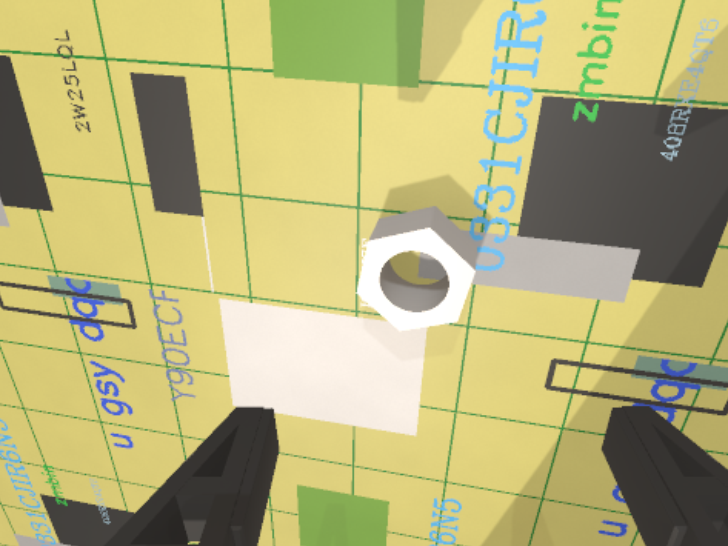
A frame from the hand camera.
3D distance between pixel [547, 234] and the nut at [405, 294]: 5cm
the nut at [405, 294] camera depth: 17cm
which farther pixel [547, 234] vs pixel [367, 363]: pixel [367, 363]
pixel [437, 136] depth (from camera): 15cm
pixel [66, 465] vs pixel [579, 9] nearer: pixel [579, 9]
